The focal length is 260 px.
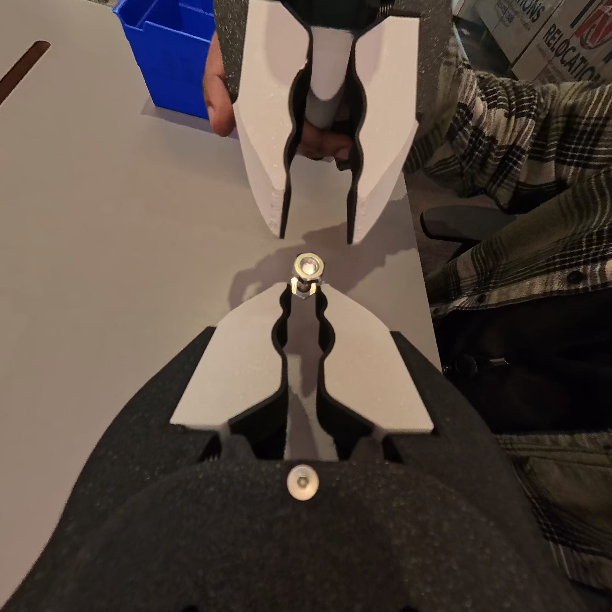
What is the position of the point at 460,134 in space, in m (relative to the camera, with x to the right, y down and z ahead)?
(0.171, -0.190, 0.284)

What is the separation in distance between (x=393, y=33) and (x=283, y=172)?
0.072 m

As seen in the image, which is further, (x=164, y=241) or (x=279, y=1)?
(x=164, y=241)

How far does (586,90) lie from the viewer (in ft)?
0.915

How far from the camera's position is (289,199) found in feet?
0.375

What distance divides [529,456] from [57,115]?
681mm

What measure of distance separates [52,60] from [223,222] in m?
0.375

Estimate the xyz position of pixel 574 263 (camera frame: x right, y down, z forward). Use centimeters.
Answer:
(24.8, -3.9, 23.7)

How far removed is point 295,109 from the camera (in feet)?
0.377

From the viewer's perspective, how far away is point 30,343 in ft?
0.771

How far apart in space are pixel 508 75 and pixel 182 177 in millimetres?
3395

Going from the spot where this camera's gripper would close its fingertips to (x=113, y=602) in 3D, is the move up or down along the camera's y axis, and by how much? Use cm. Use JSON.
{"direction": "down", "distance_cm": 5.2}

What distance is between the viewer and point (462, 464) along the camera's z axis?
0.185 feet

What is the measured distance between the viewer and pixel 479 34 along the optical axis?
107.05 inches

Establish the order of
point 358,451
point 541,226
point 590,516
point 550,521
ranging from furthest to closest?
point 541,226 → point 550,521 → point 590,516 → point 358,451

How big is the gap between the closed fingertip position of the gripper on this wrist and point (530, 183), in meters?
0.354

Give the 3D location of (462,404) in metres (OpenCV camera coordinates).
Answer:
(0.042, 0.027, 0.069)

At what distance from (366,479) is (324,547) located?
0.013 metres

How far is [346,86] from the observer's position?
11.7 cm

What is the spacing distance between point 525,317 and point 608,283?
6.8 cm

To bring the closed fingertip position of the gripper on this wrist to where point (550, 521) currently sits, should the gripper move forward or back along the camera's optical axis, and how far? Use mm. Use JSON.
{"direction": "forward", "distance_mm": 87}

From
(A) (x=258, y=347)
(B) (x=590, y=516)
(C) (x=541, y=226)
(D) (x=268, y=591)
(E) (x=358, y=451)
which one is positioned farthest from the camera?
(C) (x=541, y=226)

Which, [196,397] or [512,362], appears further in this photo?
[512,362]

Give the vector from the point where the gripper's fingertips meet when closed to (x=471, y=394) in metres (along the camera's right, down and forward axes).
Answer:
(0.200, 0.116, 0.166)

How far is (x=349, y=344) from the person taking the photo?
88mm

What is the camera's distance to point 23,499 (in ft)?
0.636

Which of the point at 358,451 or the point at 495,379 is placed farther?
the point at 495,379
